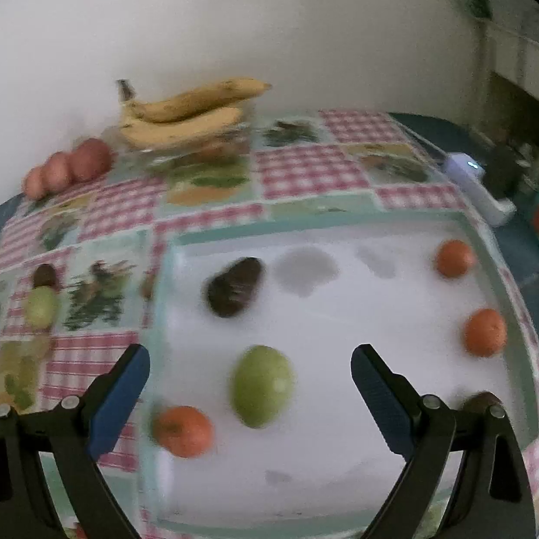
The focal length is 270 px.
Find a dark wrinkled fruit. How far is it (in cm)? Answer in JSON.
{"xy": [231, 289], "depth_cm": 18.9}
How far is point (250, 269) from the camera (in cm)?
20.6
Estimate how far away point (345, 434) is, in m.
0.148
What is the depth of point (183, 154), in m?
0.311
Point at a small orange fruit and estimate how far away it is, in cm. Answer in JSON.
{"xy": [183, 430], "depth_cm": 13.9}
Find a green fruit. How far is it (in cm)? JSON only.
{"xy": [263, 383], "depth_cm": 14.6}
